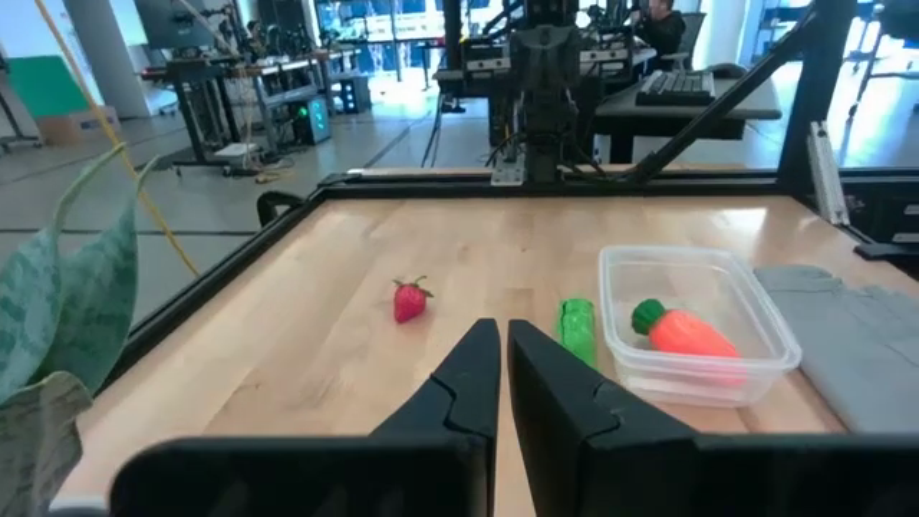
Prompt: If the red berry @ (409, 300) tows the toy carrot @ (681, 335) behind it, which way is the pair heading in the image, right or left?
Response: Left.

Prompt: After rotating this photo by 180 degrees, is the red berry @ (409, 300) to the right or left of the toy carrot @ (681, 335)?
Response: Right.

